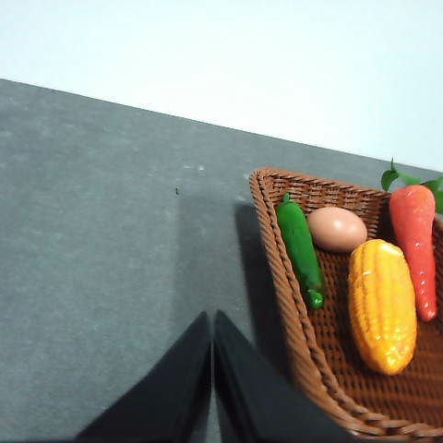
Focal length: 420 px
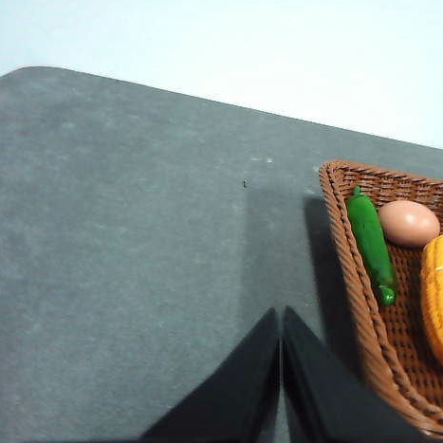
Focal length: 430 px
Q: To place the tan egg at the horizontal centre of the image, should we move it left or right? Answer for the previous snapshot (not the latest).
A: Left
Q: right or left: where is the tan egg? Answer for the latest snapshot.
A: Right
